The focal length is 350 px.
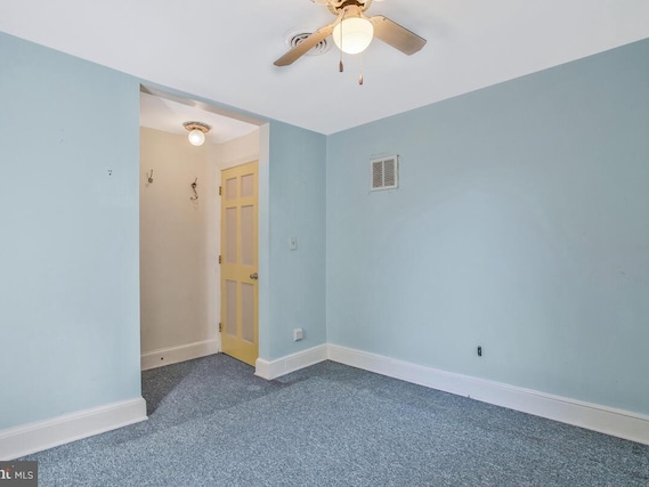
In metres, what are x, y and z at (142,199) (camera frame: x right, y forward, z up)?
(-1.87, 3.59, 0.46)

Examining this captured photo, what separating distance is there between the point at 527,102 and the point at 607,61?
478mm

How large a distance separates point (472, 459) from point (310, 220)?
249 centimetres

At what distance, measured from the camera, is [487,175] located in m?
2.76

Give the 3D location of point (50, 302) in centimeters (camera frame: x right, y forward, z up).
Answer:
(-169, 216, -37)

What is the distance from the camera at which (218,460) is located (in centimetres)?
201

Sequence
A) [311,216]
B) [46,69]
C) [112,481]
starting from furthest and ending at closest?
[311,216]
[46,69]
[112,481]

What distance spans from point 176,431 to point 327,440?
1012 millimetres

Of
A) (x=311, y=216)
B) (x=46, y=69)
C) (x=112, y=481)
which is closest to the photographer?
(x=112, y=481)

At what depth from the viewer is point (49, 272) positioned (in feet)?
7.08

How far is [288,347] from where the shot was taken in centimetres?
349

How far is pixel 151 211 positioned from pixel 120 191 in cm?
129

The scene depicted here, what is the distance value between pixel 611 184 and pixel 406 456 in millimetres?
2139

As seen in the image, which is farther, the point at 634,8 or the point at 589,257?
the point at 589,257

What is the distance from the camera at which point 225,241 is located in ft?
13.5

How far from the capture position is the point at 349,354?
3.66 metres

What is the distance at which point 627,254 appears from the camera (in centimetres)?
220

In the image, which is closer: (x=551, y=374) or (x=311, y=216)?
(x=551, y=374)

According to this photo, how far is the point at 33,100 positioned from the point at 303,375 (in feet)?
9.57

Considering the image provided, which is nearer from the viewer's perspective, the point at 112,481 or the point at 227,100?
the point at 112,481

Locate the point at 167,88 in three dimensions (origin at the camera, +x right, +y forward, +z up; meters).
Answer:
(-1.19, 2.64, 1.17)

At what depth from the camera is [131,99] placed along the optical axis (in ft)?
8.08

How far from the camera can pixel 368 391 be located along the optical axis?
2973 mm
